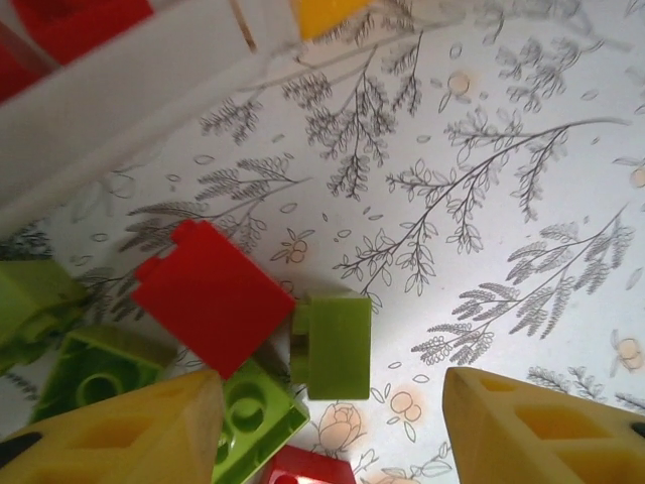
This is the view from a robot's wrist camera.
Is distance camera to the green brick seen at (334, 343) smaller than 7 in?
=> Yes
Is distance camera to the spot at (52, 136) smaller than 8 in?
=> Yes
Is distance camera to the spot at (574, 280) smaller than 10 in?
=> Yes
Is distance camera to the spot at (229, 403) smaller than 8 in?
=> Yes
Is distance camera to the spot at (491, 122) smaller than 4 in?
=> No
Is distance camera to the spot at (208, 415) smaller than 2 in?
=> No
